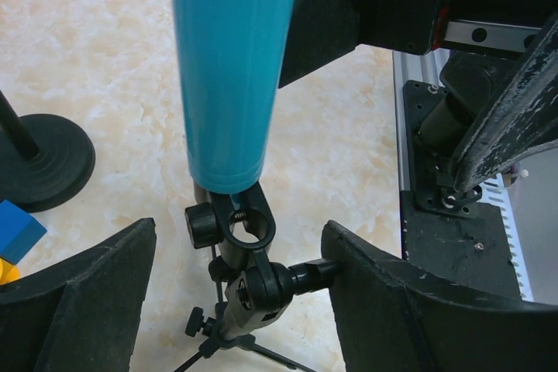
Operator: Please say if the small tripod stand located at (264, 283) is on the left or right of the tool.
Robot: Right
